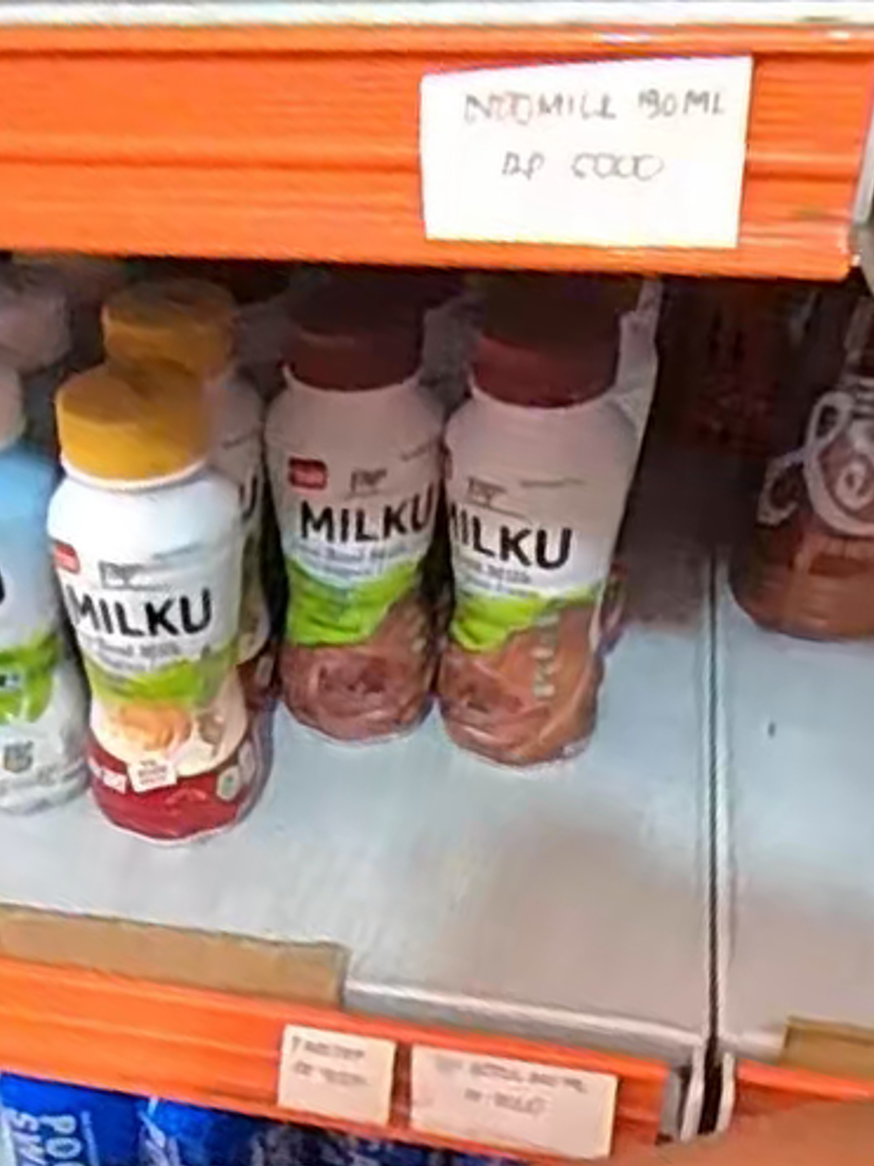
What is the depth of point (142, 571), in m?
0.389
